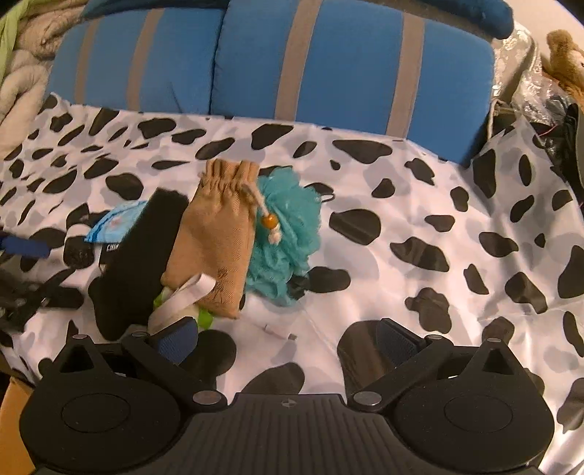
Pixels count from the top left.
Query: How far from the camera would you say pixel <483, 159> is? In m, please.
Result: About 0.397 meters.
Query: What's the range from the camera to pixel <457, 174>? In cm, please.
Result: I'd estimate 44.6 centimeters.
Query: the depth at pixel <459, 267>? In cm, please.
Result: I'd say 31.3 centimeters.
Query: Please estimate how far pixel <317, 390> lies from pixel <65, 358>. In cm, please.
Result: approx 19.3 centimeters
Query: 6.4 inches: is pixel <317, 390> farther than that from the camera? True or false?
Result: True.
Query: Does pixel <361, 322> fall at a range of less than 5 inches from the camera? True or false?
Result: False.
